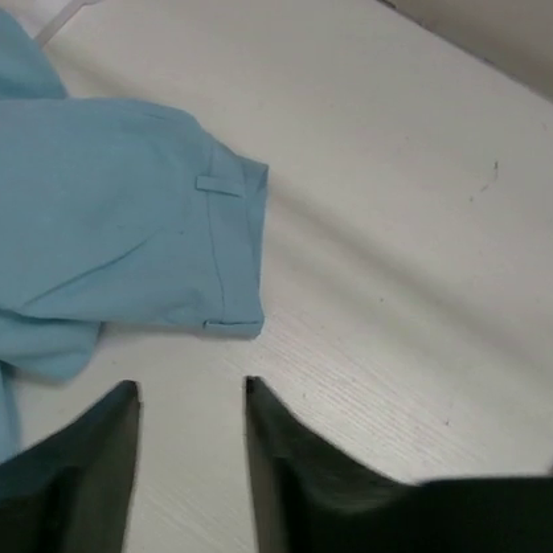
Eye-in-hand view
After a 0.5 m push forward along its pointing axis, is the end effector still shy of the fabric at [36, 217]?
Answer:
No.
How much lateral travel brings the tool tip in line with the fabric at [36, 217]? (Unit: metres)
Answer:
Approximately 0.128 m to the left.
